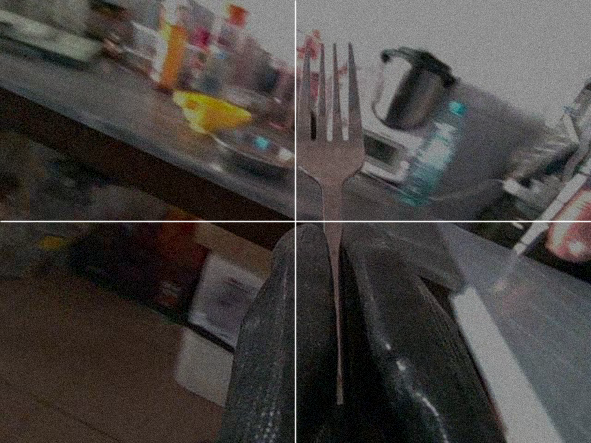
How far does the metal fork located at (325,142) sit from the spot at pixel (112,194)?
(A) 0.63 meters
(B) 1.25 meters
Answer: B
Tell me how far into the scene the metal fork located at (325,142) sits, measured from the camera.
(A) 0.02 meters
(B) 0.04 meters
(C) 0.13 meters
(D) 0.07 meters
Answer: C
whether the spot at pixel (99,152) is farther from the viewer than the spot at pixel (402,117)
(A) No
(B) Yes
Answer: A
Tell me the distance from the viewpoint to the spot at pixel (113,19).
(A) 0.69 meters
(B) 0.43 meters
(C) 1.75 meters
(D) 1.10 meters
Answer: D
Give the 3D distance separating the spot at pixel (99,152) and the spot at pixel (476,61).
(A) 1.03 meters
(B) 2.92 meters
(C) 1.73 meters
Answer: A
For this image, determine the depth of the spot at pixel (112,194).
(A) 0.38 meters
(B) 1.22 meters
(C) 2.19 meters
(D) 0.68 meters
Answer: B
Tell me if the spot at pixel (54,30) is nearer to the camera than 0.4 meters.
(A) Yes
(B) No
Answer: B
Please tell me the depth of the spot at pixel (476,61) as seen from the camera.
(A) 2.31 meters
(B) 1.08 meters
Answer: B
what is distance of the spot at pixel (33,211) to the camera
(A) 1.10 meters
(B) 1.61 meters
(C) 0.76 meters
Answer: A
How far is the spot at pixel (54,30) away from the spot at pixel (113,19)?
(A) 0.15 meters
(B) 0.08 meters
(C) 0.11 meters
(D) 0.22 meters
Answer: D
